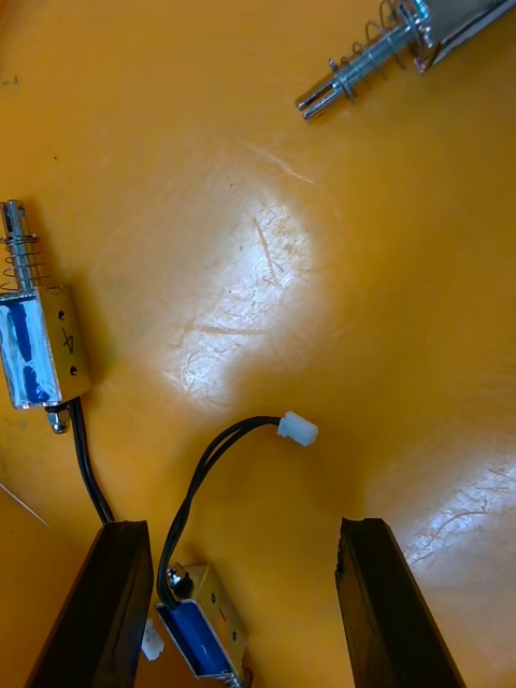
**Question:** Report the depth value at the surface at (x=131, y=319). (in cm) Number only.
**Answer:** 11.4

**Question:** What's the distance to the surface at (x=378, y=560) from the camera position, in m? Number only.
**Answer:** 0.086

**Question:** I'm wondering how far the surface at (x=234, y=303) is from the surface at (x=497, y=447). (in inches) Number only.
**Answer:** 2.9

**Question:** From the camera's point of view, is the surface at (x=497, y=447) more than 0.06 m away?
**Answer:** yes

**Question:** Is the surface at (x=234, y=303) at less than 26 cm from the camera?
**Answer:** yes

